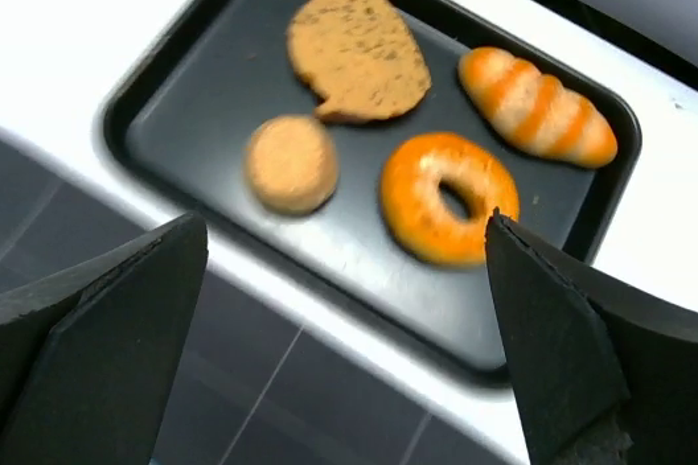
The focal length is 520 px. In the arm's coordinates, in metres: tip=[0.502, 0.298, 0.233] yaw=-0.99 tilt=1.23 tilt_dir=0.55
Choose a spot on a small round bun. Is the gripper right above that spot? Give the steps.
Small round bun: at (291, 161)
Spot straight below the gripper: (330, 298)
Gap right in the picture ~ -0.030 m
Gap up in the picture ~ 0.083 m
Picture right, in the arm's axes = (cos(yaw), sin(yaw)) = (cos(-0.99), sin(-0.99)) = (0.549, -0.836)
Picture up, in the arm's axes = (-sin(yaw), cos(yaw)) = (0.836, 0.549)
Move = gap right * picture right + gap up * picture up = -0.030 * (0.549, -0.836) + 0.083 * (0.836, 0.549) = (0.053, 0.071) m
Goal = tip + move = (0.502, 0.298) + (0.053, 0.071) = (0.555, 0.369) m
Length of the move = sqrt(0.053**2 + 0.071**2) = 0.089 m
Lined up (within 0.02 m)? 0.089 >= 0.02, so no
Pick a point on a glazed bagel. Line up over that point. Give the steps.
Glazed bagel: at (407, 201)
Spot straight below the gripper: (330, 298)
Gap right in the picture ~ 0.046 m
Gap up in the picture ~ 0.059 m
Picture right, in the arm's axes = (cos(yaw), sin(yaw)) = (cos(-0.99), sin(-0.99)) = (0.549, -0.836)
Picture up, in the arm's axes = (-sin(yaw), cos(yaw)) = (0.836, 0.549)
Move = gap right * picture right + gap up * picture up = 0.046 * (0.549, -0.836) + 0.059 * (0.836, 0.549) = (0.075, -0.006) m
Goal = tip + move = (0.502, 0.298) + (0.075, -0.006) = (0.577, 0.292) m
Length of the move = sqrt(0.075**2 + (-0.006)**2) = 0.075 m
Lined up before moving (within 0.02 m)? 0.075 >= 0.02, so no
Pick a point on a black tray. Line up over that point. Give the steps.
Black tray: at (168, 128)
Spot straight below the gripper: (330, 298)
Gap right in the picture ~ -0.122 m
Gap up in the picture ~ 0.117 m
Picture right, in the arm's axes = (cos(yaw), sin(yaw)) = (cos(-0.99), sin(-0.99)) = (0.549, -0.836)
Picture up, in the arm's axes = (-sin(yaw), cos(yaw)) = (0.836, 0.549)
Move = gap right * picture right + gap up * picture up = -0.122 * (0.549, -0.836) + 0.117 * (0.836, 0.549) = (0.031, 0.166) m
Goal = tip + move = (0.502, 0.298) + (0.031, 0.166) = (0.533, 0.464) m
Length of the move = sqrt(0.031**2 + 0.166**2) = 0.169 m
Lined up before moving (within 0.02 m)? 0.169 >= 0.02, so no
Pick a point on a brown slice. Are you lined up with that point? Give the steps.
Brown slice: at (356, 53)
Spot straight below the gripper: (330, 298)
Gap right in the picture ~ 0.011 m
Gap up in the picture ~ 0.173 m
Picture right, in the arm's axes = (cos(yaw), sin(yaw)) = (cos(-0.99), sin(-0.99)) = (0.549, -0.836)
Picture up, in the arm's axes = (-sin(yaw), cos(yaw)) = (0.836, 0.549)
Move = gap right * picture right + gap up * picture up = 0.011 * (0.549, -0.836) + 0.173 * (0.836, 0.549) = (0.151, 0.086) m
Goal = tip + move = (0.502, 0.298) + (0.151, 0.086) = (0.653, 0.384) m
Length of the move = sqrt(0.151**2 + 0.086**2) = 0.174 m
Lined up (within 0.02 m)? 0.174 >= 0.02, so no
